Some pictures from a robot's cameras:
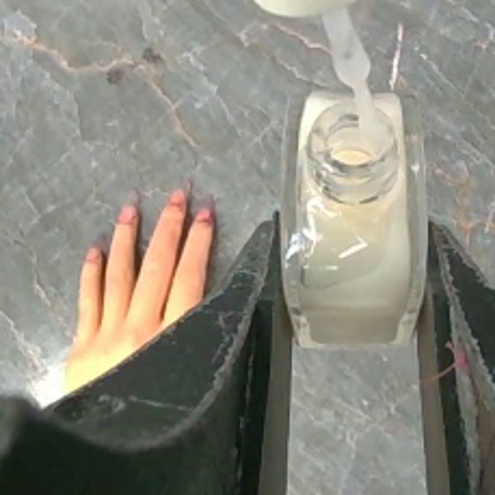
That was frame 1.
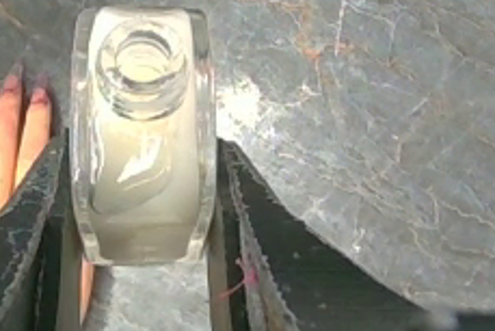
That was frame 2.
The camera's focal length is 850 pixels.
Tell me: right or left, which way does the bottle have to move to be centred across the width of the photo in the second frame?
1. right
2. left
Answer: 1
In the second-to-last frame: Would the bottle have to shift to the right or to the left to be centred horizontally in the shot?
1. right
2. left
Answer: 2
